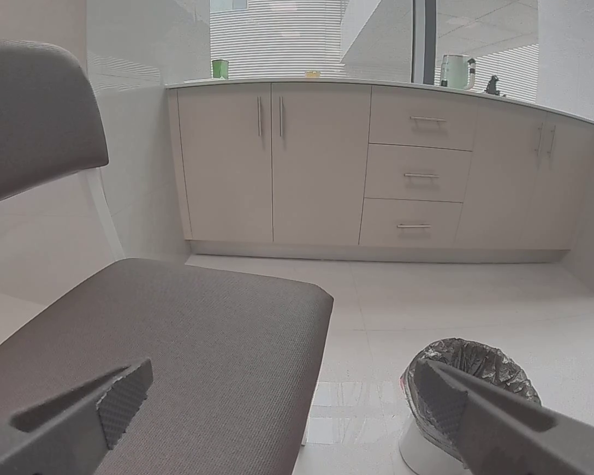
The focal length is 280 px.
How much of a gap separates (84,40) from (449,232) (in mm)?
1476

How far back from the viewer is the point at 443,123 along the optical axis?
0.992 m

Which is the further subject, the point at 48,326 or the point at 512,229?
the point at 512,229

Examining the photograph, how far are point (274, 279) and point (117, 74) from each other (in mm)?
756

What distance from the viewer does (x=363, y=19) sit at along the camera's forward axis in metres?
1.278

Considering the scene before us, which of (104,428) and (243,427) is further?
(243,427)

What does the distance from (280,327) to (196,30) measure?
1430mm

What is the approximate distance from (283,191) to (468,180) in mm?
784

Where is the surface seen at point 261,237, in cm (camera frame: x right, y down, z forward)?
(-15.7, -0.1, 124.1)

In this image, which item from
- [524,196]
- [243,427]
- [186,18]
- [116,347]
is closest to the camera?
[243,427]

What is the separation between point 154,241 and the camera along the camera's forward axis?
0.975 m

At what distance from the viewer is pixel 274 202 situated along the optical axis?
1.169 m

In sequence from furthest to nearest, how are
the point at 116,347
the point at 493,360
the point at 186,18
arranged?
the point at 186,18
the point at 493,360
the point at 116,347

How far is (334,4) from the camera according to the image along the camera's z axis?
4.141 ft

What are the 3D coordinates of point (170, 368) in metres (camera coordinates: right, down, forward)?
(-0.122, 0.129, 0.247)

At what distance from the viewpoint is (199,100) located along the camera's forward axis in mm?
983

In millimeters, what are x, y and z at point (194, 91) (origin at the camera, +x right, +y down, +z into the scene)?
(-390, -563, 967)

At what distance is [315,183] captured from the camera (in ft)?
3.691

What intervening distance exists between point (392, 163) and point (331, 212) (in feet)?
1.051

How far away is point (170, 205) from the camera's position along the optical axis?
1.087 m

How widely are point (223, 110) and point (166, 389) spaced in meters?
1.012

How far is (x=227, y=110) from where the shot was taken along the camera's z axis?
1.000 m

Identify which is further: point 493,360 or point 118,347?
point 493,360
